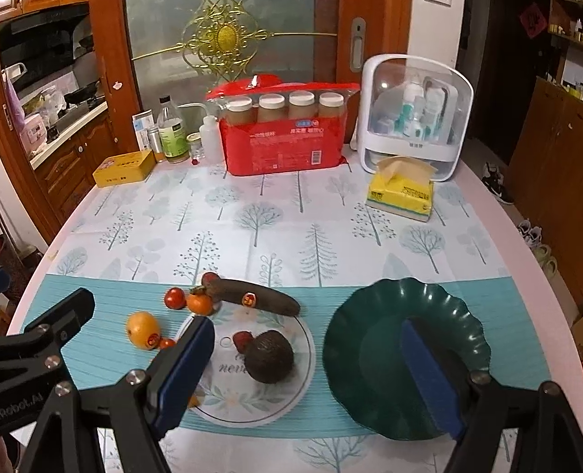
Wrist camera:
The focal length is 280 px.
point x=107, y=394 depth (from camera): 7 centimetres
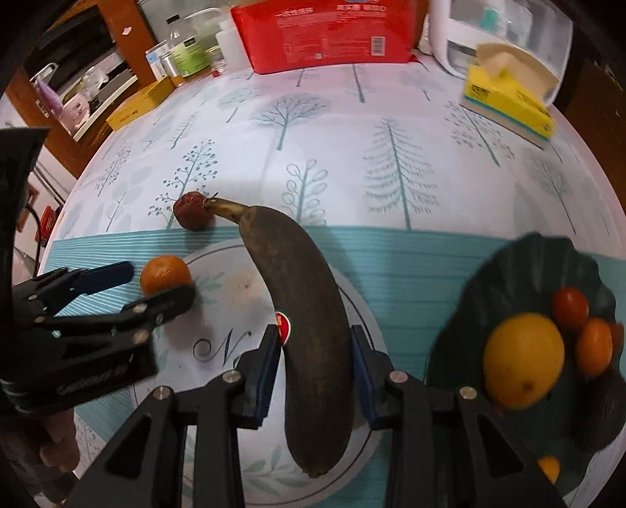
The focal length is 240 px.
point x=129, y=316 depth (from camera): 9 centimetres
